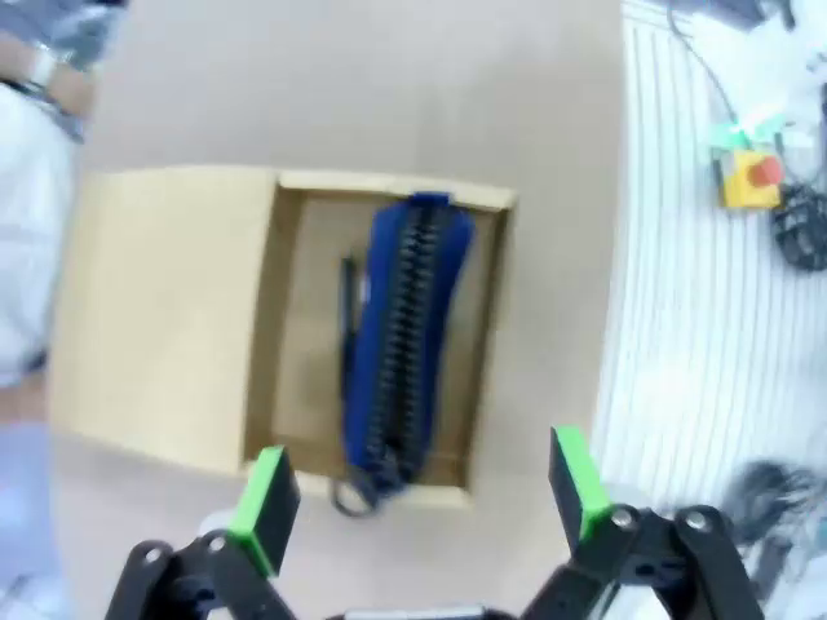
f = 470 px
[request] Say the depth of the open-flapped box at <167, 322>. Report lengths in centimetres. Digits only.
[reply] 33.7
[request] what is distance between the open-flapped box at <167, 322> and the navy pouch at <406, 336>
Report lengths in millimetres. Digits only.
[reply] 193
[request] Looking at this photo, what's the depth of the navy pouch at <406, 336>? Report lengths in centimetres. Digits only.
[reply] 31.1
